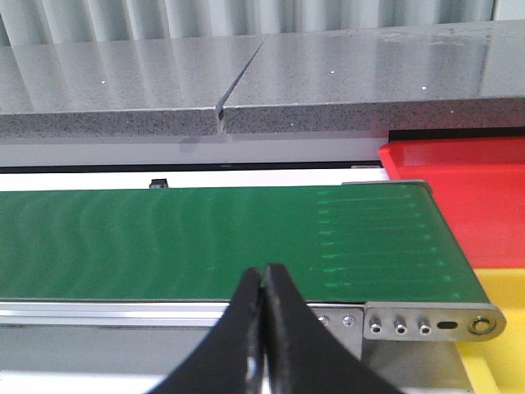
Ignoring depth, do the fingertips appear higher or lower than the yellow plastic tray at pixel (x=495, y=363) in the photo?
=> higher
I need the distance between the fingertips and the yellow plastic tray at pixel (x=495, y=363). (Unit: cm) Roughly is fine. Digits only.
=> 25
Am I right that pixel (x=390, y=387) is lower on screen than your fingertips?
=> yes
